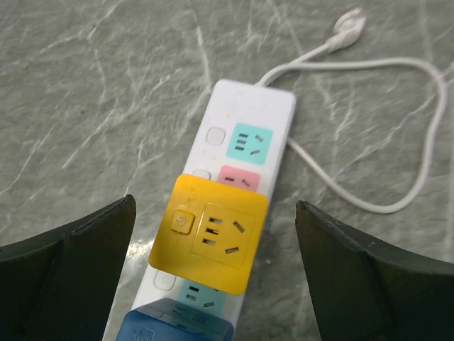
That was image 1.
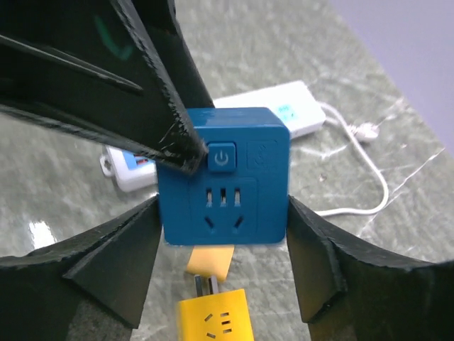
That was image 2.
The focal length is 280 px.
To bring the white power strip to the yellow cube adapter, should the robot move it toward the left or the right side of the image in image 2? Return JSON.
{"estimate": "left"}
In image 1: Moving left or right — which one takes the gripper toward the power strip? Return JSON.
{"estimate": "right"}
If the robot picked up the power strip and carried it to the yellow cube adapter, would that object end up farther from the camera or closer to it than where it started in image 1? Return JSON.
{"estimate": "closer"}
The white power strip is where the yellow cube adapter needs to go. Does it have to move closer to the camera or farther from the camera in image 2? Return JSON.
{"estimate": "farther"}
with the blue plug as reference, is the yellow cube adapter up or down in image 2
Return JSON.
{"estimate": "down"}
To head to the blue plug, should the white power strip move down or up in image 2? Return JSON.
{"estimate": "down"}
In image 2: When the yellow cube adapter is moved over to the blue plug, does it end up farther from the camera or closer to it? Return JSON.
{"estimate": "closer"}
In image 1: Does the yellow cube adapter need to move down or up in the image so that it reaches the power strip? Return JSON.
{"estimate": "up"}
